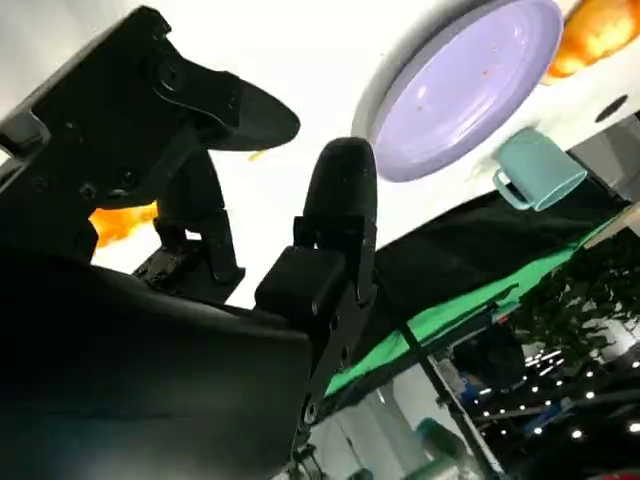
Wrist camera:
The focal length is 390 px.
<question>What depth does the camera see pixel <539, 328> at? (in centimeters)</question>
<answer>Somewhere near 363.2 cm.</answer>
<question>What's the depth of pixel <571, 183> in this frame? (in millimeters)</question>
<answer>Its depth is about 517 mm.</answer>
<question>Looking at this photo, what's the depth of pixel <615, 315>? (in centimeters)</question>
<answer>It's 328.9 cm away.</answer>
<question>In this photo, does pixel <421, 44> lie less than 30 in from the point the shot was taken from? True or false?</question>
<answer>true</answer>
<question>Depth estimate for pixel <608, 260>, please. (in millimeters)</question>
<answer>The depth is 3275 mm.</answer>
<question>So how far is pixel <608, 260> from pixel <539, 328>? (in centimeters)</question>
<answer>Best guess: 83.8 cm.</answer>
